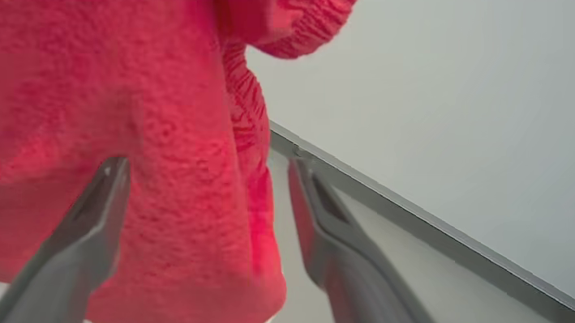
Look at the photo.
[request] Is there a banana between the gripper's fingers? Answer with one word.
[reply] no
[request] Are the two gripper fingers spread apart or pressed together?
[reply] spread apart
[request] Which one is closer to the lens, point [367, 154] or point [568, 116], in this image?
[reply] Point [568, 116]
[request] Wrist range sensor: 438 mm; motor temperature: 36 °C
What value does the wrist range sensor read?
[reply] 438 mm
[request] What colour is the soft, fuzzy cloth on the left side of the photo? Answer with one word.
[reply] red
